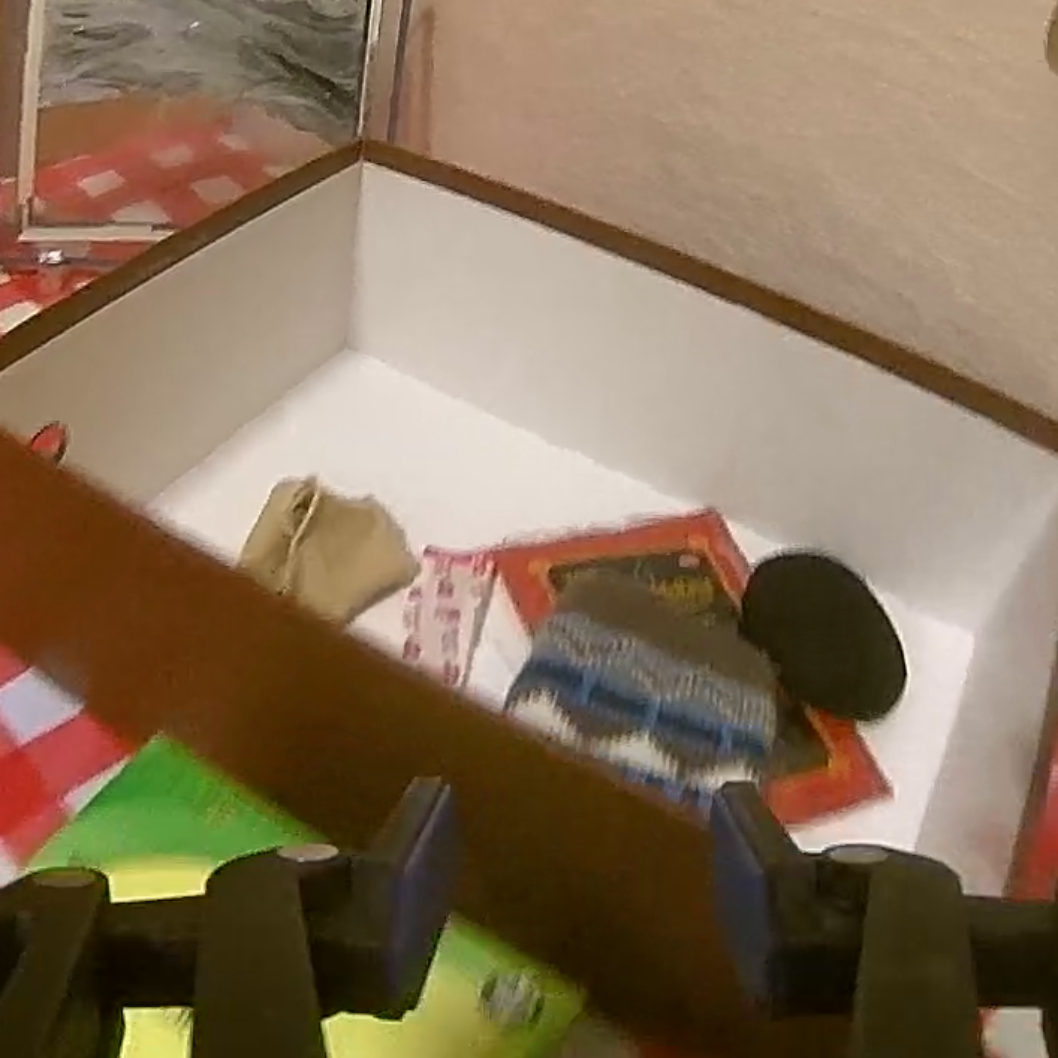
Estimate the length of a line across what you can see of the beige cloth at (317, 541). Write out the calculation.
True span: about 6.2 cm
Opposite edges: (262, 512), (402, 587)
Span in pixels = sqrt((402 - 262)^2 + (587 - 512)^2) = 159 px
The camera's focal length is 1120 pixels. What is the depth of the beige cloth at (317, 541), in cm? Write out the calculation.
Depth = focal length * true span / span in pixels = 1120 * 6.2 / 159 = 43.7 cm
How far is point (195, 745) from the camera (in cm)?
33.9
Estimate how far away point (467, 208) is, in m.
0.47
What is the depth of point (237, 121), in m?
0.54
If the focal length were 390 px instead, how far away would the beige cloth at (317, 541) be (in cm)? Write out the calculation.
Depth = focal length * true span / span in pixels = 390 * 6.2 / 159 = 15.2 cm
